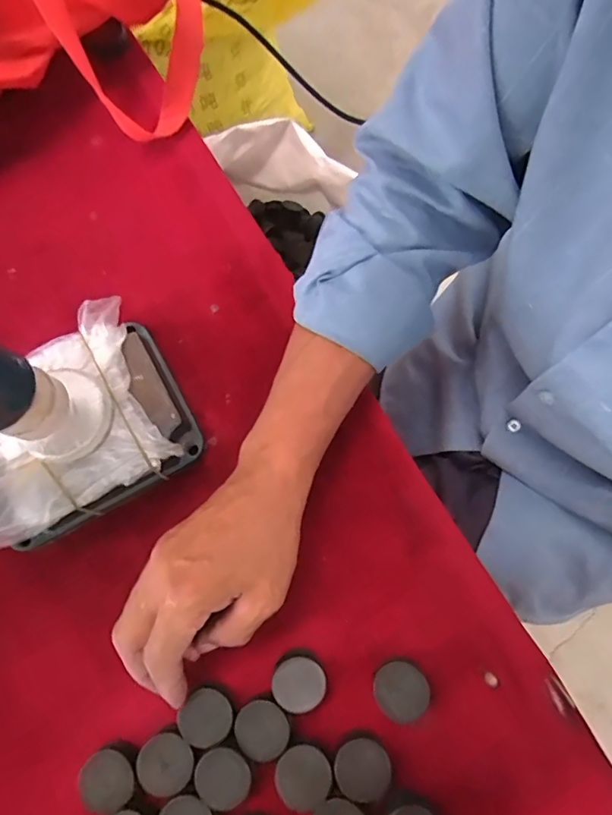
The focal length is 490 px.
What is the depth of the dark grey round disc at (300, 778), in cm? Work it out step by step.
Opposite edges: (303, 744), (304, 813)
Actual size ≈ 4.2 cm
Size in pixels = √((304 - 303)² + (813 - 744)²) = 69 px
Distance = focal length × actual size / size in pixels = 490 × 4.2 / 69 = 29.8 cm
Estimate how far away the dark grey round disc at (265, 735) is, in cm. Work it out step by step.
Opposite edges: (262, 699), (262, 763)
Actual size ≈ 3.9 cm
Size in pixels = 763 - 699 = 64 px
Distance = focal length × actual size / size in pixels = 490 × 3.9 / 64 = 29.9 cm
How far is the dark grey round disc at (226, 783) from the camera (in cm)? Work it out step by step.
Opposite edges: (222, 747), (222, 812)
Actual size ≈ 3.9 cm
Size in pixels = 812 - 747 = 65 px
Distance = focal length × actual size / size in pixels = 490 × 3.9 / 65 = 29.4 cm
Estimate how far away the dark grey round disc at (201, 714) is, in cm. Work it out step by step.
Opposite edges: (204, 686), (204, 750)
Actual size ≈ 3.9 cm
Size in pixels = 750 - 686 = 64 px
Distance = focal length × actual size / size in pixels = 490 × 3.9 / 64 = 29.9 cm
